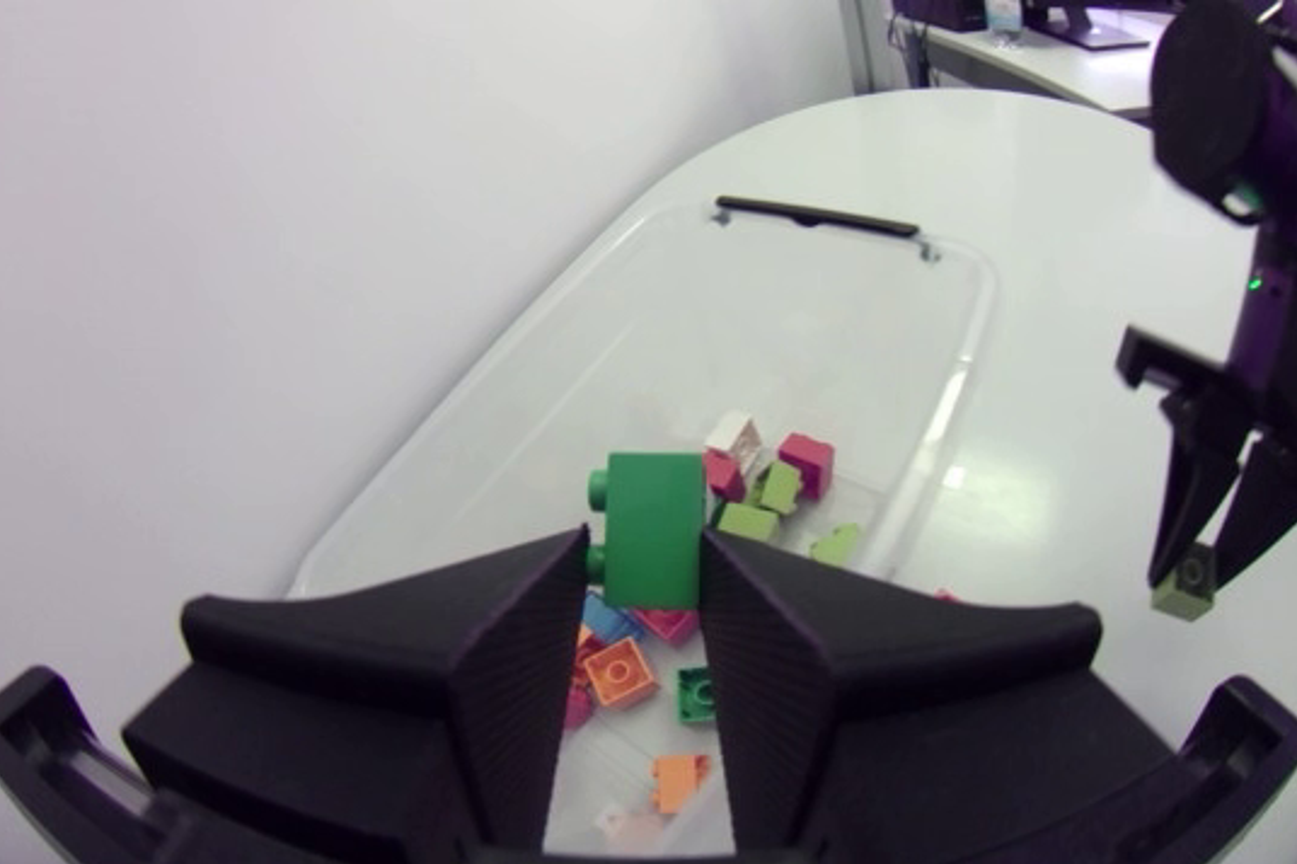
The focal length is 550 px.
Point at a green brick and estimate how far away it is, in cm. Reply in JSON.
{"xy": [649, 487], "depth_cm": 10.0}
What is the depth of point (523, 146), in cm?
55.6
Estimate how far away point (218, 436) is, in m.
0.370
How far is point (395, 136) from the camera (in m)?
0.436
